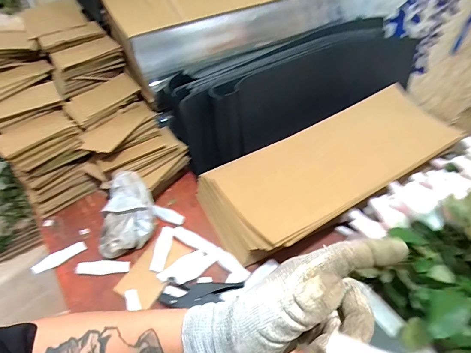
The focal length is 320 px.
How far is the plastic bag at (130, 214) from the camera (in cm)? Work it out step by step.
Edge pixels: (128, 170), (120, 256)
Real size ≈ 17.0 cm
Size in pixels = √((128 - 120)² + (256 - 170)²) = 86 px
Distance = focal length × real size / size in pixels = 320 × 17.0 / 86 = 63.3 cm
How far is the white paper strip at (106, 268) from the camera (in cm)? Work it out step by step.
Edge pixels: (75, 267), (129, 267)
Real size ≈ 10.2 cm
Size in pixels = 129 - 75 = 54 px
Distance = focal length × real size / size in pixels = 320 × 10.2 / 54 = 60.4 cm
